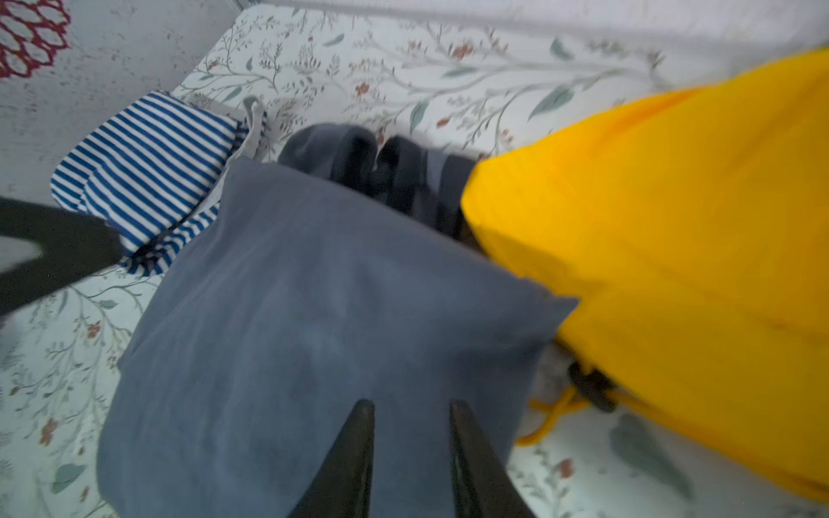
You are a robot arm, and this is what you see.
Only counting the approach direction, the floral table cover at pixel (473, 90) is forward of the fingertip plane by 19 cm.
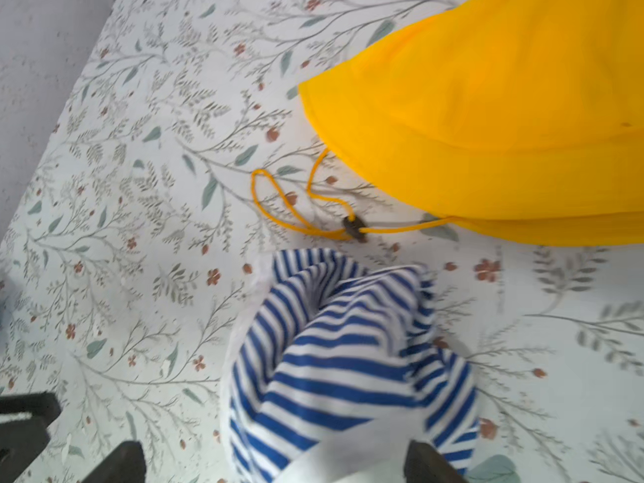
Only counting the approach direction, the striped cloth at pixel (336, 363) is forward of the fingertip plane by 7 cm.
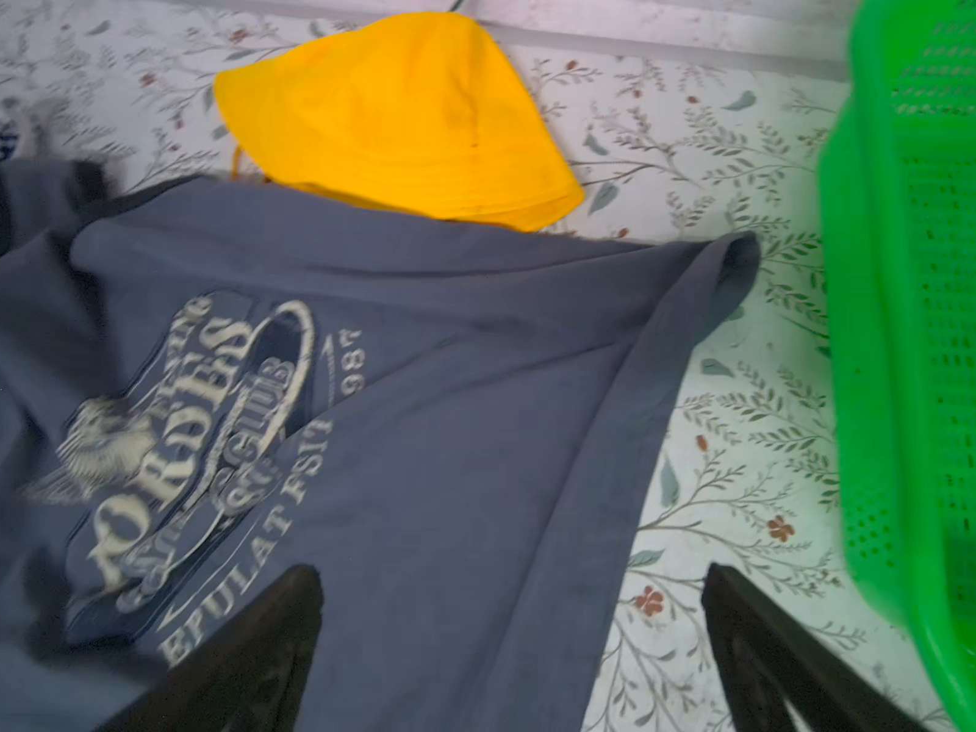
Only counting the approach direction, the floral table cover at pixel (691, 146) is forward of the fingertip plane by 29 cm.
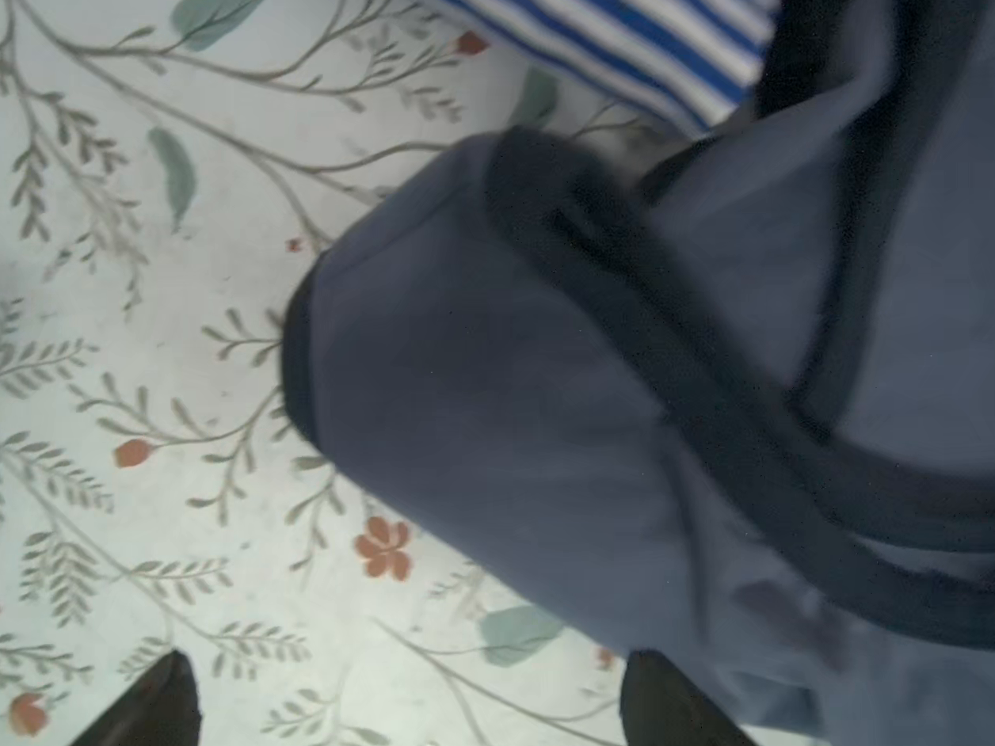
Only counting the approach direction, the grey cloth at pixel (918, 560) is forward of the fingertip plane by 6 cm.
